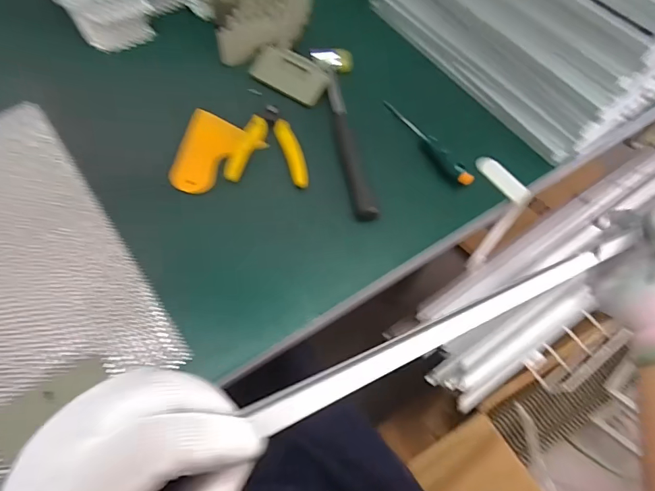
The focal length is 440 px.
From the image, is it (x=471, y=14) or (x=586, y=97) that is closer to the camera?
(x=586, y=97)

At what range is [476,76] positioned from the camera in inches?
21.18

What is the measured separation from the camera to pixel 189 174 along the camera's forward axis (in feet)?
1.468

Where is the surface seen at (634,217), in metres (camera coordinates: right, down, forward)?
(0.285, -0.026, 0.407)

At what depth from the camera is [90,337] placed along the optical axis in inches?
14.06

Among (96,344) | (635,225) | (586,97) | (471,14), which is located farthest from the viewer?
(471,14)

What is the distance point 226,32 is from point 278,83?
0.266ft

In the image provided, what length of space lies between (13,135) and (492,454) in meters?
0.652

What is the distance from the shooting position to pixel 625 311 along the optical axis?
372 millimetres

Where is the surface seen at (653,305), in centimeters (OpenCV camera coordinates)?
(26.5, 4.8, 35.7)

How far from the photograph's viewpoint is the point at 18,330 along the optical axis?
1.170 ft

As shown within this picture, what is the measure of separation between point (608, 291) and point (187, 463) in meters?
0.391

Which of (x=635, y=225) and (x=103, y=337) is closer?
(x=103, y=337)

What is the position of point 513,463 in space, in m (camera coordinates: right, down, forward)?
(0.227, 0.266, 0.535)

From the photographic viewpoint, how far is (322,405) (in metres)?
0.214

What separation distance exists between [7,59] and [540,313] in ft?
3.135

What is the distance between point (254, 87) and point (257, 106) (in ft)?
0.111

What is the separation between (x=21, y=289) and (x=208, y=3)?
0.411 m

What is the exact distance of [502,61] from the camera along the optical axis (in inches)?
20.00

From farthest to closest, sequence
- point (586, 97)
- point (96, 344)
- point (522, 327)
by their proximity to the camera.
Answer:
point (522, 327) → point (586, 97) → point (96, 344)

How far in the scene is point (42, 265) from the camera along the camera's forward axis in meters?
0.381

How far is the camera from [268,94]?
51.0 cm
